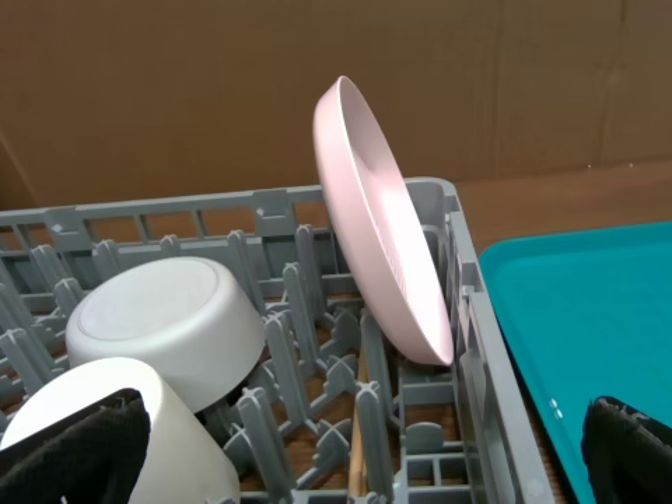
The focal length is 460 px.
**please estimate depth for the spot at pixel <160, 359>**
Approximately 24.2cm.

**What's the camera depth reading for the spot at pixel <618, 356>?**
Approximately 30.3cm.

**In terms of distance from the camera, by what margin does the spot at pixel <662, 149> exceed the spot at pixel <576, 312>?**
Around 22.7cm deeper.

